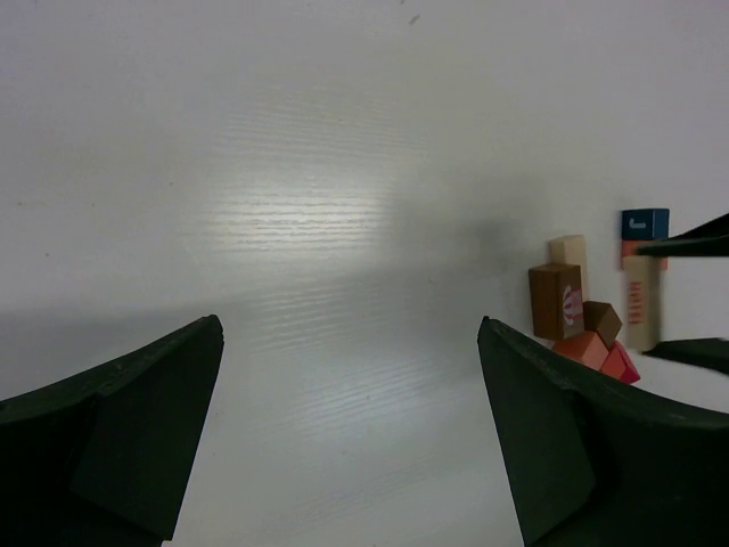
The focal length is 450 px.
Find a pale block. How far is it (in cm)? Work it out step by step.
Position in the image: (641, 268)
Endpoints: (642, 256), (645, 350)
Span in the image = √((645 - 642)² + (350 - 256)²) = 94 px
True span ≈ 5.9 cm
Depth = focal length × true span / span in the image = 450 × 5.9 / 94 = 28.2 cm
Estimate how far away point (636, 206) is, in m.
0.45
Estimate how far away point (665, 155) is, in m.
0.47
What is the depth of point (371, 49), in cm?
28.6
